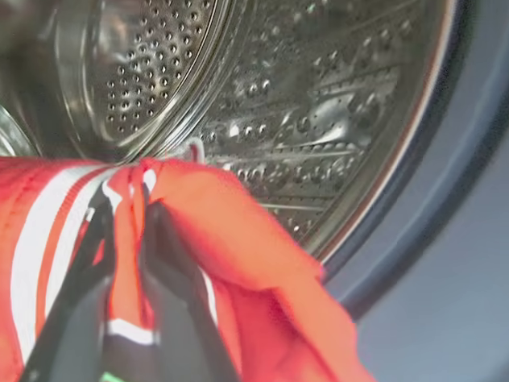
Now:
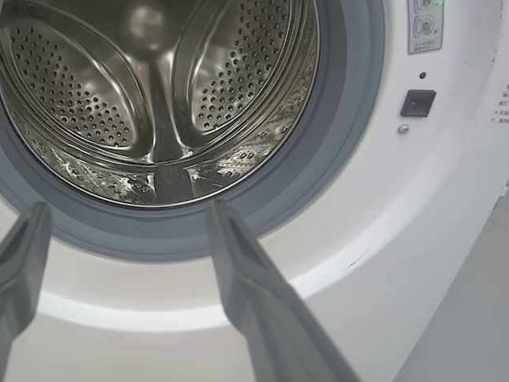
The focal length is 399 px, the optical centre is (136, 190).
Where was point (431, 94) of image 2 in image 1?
out of view
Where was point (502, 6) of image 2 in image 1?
out of view
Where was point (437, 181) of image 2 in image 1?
out of view
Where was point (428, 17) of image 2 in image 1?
out of view
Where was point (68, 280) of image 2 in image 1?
out of view
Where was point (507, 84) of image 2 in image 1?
out of view
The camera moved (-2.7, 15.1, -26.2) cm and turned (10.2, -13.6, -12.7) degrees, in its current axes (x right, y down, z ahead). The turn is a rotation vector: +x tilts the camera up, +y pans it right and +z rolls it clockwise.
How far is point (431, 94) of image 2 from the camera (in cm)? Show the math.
Match in image 1: out of view, so can't triangulate
Depth by eye: about 31.7 cm
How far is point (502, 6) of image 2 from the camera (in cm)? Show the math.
Match in image 1: out of view, so can't triangulate
Depth by eye: about 26.5 cm
